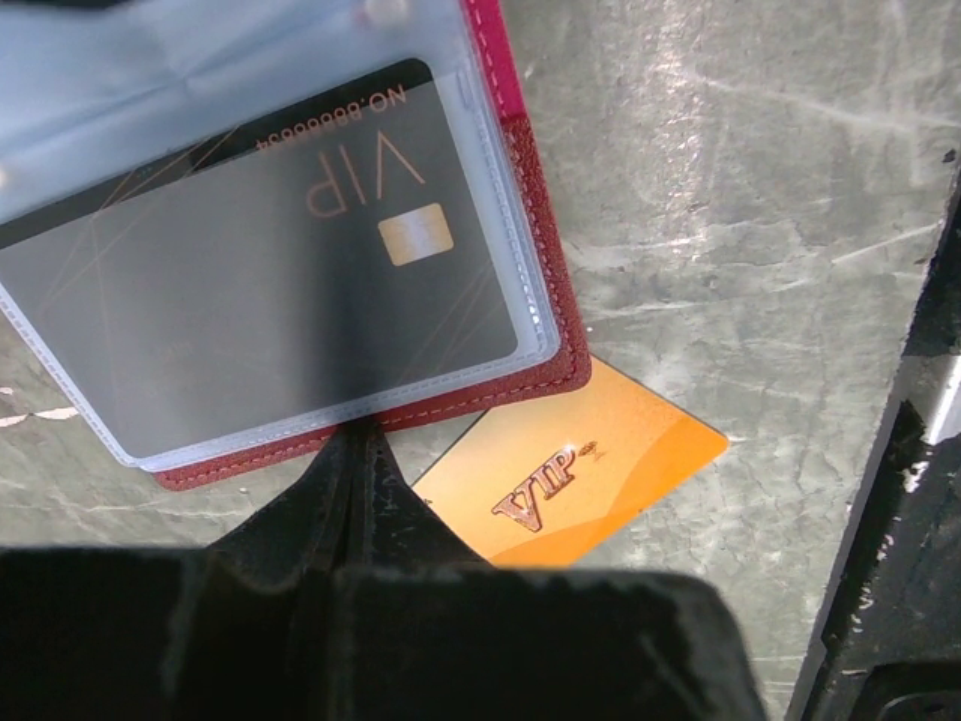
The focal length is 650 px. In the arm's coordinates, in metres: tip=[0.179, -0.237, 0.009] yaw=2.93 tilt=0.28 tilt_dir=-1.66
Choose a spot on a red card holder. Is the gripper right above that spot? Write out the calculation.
Red card holder: pixel (560, 374)
Going straight down, the gripper lands at: (363, 432)
Gap right in the image ≈ 0.041 m
Gap up in the image ≈ 0.022 m
Image right, in the arm's axes = (cos(yaw), sin(yaw)) = (cos(2.93), sin(2.93)) = (-0.978, 0.210)
Image up, in the arm's axes = (-sin(yaw), cos(yaw)) = (-0.210, -0.978)
Move = gap right * image right + gap up * image up = 0.041 * (-0.978, 0.210) + 0.022 * (-0.210, -0.978) = (-0.045, -0.013) m
Goal = tip + move = (0.179, -0.237) + (-0.045, -0.013) = (0.134, -0.250) m
Distance to move = sqrt((-0.045)^2 + (-0.013)^2) = 0.047 m
Lined up (within 0.02 m)? 0.047 >= 0.02, so no
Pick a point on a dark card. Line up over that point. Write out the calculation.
Dark card: pixel (256, 284)
Going straight down, the gripper lands at: (363, 432)
Gap right in the image ≈ -0.017 m
Gap up in the image ≈ 0.045 m
Image right, in the arm's axes = (cos(yaw), sin(yaw)) = (cos(2.93), sin(2.93)) = (-0.978, 0.210)
Image up, in the arm's axes = (-sin(yaw), cos(yaw)) = (-0.210, -0.978)
Move = gap right * image right + gap up * image up = -0.017 * (-0.978, 0.210) + 0.045 * (-0.210, -0.978) = (0.007, -0.048) m
Goal = tip + move = (0.179, -0.237) + (0.007, -0.048) = (0.186, -0.285) m
Distance to move = sqrt(0.007^2 + (-0.048)^2) = 0.049 m
Lined up before the move (within 0.02 m)? 0.049 >= 0.02, so no
